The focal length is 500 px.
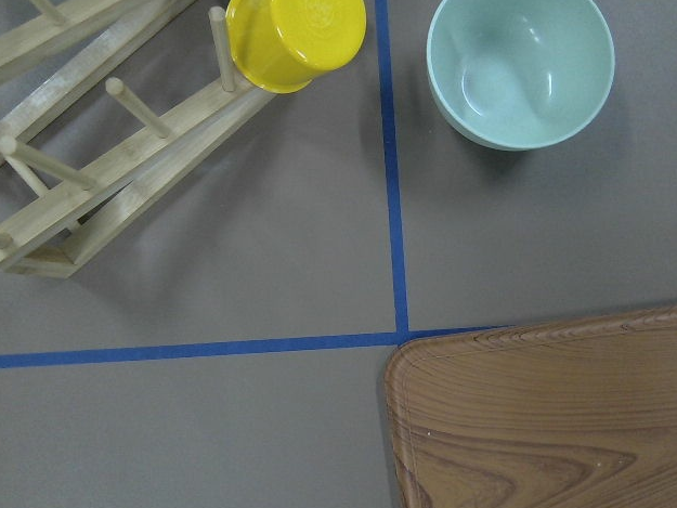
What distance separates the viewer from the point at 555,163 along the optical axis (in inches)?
16.05

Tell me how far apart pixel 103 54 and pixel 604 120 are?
15.79 inches

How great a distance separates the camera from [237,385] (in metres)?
0.38

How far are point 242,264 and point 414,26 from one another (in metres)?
0.24

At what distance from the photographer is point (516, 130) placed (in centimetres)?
39.5

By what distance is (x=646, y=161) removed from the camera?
1.344ft

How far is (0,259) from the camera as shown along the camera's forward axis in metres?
0.29

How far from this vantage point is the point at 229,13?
1.103ft

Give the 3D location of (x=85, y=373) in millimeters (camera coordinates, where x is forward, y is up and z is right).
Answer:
(381, -90, -192)

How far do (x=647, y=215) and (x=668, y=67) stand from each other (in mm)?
127

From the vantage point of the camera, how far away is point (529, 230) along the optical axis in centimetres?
40.2

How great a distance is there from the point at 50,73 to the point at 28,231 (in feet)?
0.56

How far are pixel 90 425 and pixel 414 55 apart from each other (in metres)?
0.38

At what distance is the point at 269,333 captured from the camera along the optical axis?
0.39 metres

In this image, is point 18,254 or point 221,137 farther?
point 221,137

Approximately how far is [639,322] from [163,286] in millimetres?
370

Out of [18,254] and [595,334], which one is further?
[595,334]

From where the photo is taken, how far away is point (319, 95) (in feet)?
1.33

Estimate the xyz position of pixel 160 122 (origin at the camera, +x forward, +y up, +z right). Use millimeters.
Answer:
(314, 81, -110)

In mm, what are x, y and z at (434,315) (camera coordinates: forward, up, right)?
(394, -48, 76)

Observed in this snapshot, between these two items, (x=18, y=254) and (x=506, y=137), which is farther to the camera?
(x=506, y=137)
